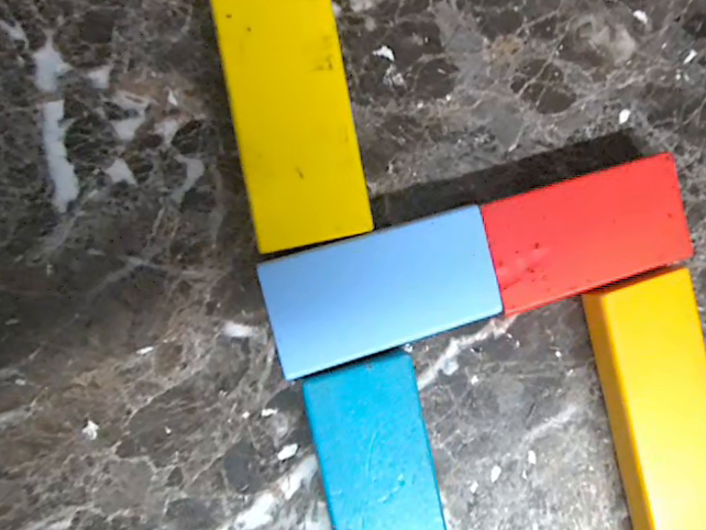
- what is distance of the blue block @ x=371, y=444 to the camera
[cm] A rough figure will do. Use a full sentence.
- Relative to the camera, the blue block @ x=371, y=444 sits at a depth of 19 centimetres.
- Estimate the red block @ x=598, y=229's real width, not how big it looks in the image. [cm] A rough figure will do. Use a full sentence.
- The physical width of the red block @ x=598, y=229 comes out to 3 centimetres.
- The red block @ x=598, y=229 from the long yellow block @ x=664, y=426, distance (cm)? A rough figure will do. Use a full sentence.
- The long yellow block @ x=664, y=426 lies at a distance from the red block @ x=598, y=229 of about 6 centimetres.
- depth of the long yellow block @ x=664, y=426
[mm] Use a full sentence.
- Along the camera's viewing axis, the long yellow block @ x=664, y=426 is 213 millimetres out.
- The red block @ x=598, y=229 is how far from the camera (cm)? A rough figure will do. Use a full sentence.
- From where the picture was taken, the red block @ x=598, y=229 is about 21 centimetres away.
